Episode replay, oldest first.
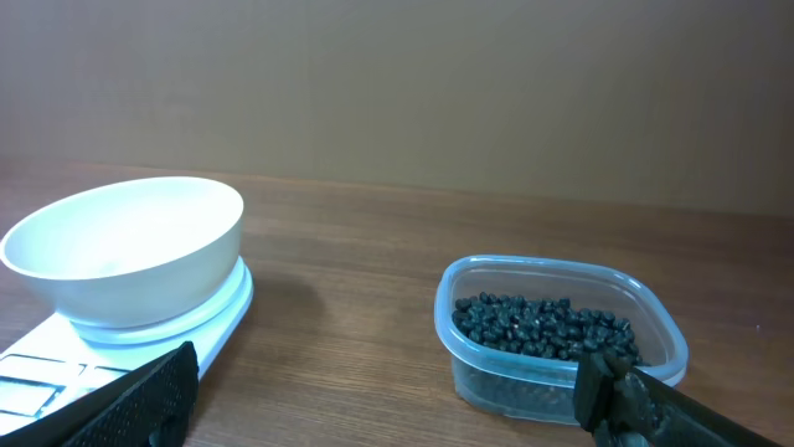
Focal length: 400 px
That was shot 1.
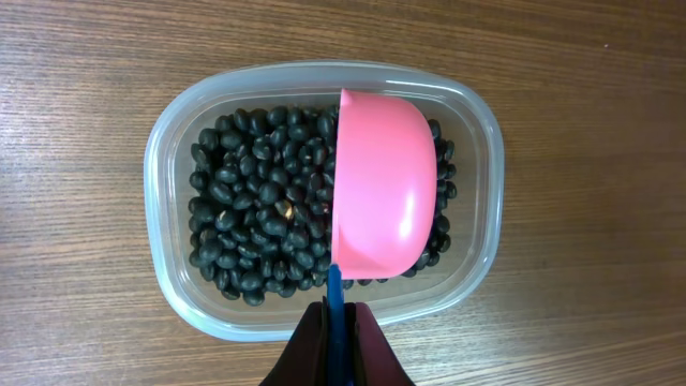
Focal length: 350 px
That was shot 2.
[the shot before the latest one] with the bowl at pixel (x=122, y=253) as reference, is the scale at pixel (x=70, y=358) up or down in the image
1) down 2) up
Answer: 1) down
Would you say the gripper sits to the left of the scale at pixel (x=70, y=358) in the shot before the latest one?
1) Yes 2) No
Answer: 2) No
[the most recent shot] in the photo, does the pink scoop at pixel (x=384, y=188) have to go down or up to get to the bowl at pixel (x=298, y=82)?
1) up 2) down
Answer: 1) up
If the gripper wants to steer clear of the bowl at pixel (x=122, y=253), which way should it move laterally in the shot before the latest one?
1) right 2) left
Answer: 1) right
